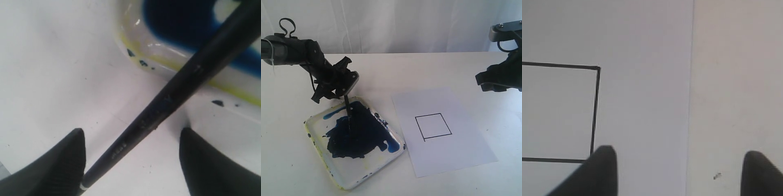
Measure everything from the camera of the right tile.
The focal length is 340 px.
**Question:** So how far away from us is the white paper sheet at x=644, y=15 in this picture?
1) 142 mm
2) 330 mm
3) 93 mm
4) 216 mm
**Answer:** 2

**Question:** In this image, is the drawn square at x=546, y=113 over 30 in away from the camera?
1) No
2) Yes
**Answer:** 1

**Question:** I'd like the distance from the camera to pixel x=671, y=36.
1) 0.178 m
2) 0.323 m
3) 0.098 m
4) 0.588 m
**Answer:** 2

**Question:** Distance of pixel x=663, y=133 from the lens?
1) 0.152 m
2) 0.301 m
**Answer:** 2

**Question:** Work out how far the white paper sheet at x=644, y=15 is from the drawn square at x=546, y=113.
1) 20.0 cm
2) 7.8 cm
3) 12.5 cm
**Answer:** 3

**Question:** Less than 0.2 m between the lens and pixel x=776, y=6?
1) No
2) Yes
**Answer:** 1

